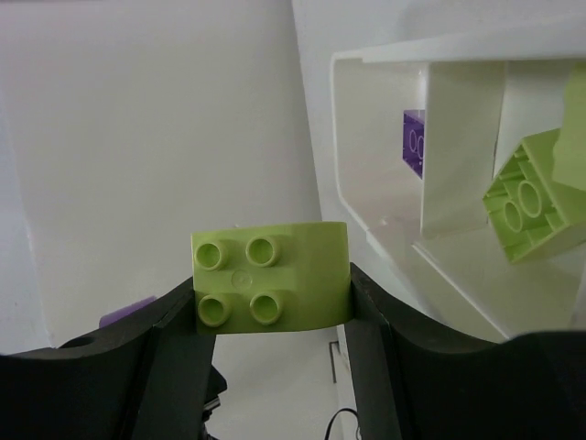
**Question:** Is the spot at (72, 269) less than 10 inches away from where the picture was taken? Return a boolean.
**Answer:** False

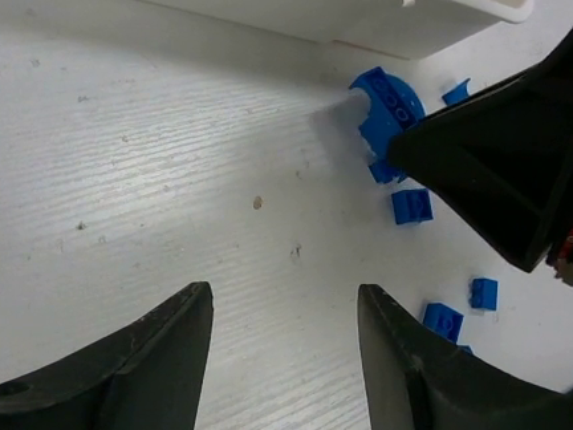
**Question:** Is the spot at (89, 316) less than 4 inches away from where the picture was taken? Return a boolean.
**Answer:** False

